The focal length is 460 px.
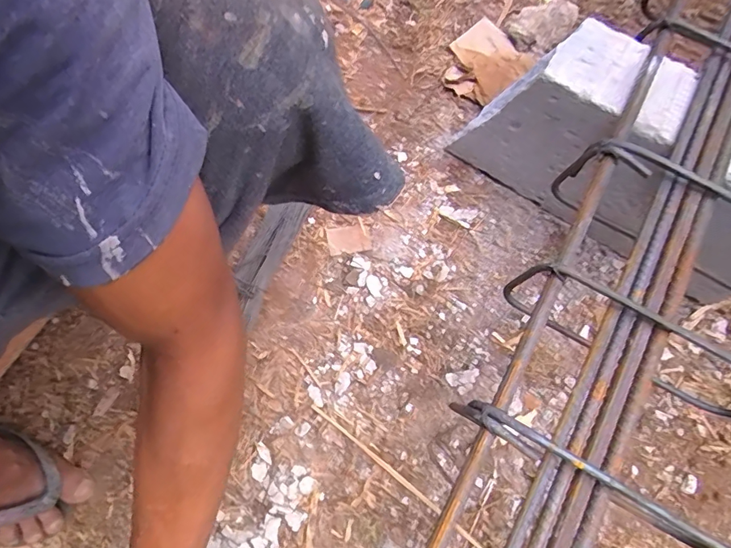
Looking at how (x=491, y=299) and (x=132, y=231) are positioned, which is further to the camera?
(x=491, y=299)

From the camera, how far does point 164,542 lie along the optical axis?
27.9 centimetres

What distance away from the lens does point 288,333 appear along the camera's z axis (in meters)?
0.58

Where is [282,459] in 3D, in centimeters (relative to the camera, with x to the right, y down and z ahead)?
(-10.0, 22.2, 53.8)

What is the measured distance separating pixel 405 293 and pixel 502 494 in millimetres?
263

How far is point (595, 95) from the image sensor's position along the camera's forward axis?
491 millimetres

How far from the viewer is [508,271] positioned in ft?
2.08

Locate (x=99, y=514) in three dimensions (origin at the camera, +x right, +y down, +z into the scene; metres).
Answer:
(-0.309, 0.279, 0.501)

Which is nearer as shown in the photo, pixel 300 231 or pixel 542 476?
pixel 542 476

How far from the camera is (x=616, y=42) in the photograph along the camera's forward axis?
0.52m

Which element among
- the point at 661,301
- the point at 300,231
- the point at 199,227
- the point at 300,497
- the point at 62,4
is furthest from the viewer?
the point at 300,231

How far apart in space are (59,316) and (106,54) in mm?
543

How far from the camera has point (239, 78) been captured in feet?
0.60

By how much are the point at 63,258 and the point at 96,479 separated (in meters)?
0.45

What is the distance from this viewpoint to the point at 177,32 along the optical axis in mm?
178

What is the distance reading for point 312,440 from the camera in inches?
21.52

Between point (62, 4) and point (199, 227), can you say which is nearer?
point (62, 4)

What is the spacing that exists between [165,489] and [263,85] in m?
0.24

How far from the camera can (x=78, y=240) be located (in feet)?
0.58

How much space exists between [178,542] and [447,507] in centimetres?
19.4

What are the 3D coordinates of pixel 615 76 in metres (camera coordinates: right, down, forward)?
(0.253, -0.202, 0.496)

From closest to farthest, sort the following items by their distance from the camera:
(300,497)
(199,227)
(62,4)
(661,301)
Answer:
(62,4) < (199,227) < (661,301) < (300,497)

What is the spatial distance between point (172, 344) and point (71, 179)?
100 mm
